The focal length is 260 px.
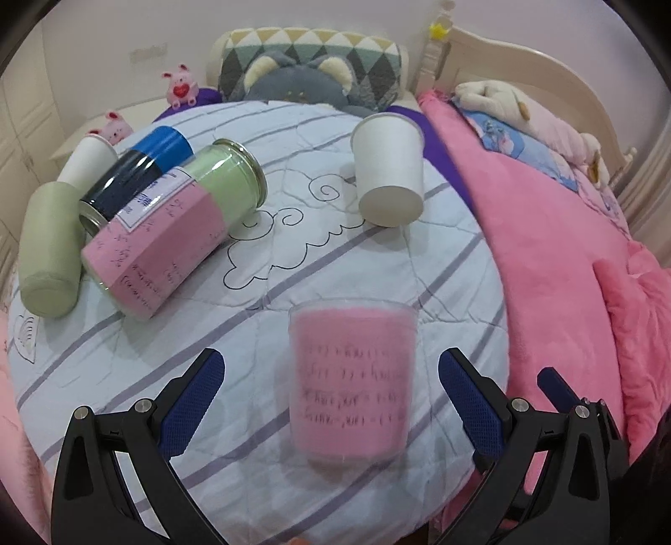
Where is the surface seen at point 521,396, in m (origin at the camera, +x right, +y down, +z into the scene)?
(0.323, 0.203, 0.307)

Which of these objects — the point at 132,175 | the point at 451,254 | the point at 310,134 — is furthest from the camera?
the point at 310,134

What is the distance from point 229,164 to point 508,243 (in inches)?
20.88

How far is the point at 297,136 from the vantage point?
271 mm

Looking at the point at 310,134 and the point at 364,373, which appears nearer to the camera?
the point at 364,373

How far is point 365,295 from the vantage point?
17.3 cm

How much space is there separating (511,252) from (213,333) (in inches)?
21.19

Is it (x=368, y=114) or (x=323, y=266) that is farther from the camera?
(x=368, y=114)

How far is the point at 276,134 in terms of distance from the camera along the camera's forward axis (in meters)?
0.269

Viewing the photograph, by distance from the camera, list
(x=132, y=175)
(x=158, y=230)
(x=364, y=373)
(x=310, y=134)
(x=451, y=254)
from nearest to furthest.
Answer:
(x=364, y=373)
(x=158, y=230)
(x=132, y=175)
(x=451, y=254)
(x=310, y=134)

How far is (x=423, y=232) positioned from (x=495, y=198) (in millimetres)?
467

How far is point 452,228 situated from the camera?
0.721 ft

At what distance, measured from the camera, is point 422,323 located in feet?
0.548

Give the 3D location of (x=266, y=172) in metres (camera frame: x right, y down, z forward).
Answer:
(-0.060, -0.099, 0.229)

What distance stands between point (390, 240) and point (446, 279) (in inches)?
2.16

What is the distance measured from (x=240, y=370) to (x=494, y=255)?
50.0 cm

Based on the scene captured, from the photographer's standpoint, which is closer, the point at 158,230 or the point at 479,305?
the point at 158,230

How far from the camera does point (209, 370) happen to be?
92mm

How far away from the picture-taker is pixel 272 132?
27.1 cm

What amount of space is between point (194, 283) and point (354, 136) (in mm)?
185

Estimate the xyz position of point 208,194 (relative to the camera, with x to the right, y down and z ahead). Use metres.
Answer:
(-0.074, -0.050, 0.140)

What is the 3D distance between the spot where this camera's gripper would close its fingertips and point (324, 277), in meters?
0.058

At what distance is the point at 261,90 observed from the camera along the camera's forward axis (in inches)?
24.84

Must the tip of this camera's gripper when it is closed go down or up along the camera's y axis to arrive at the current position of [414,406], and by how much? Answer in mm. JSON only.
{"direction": "down", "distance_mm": 44}

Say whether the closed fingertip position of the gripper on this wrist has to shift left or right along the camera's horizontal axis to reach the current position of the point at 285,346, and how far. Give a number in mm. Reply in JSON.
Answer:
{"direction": "left", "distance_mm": 26}

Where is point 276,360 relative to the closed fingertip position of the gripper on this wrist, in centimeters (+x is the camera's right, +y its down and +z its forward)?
(-3.1, 1.5, 1.4)

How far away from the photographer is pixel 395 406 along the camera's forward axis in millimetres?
92
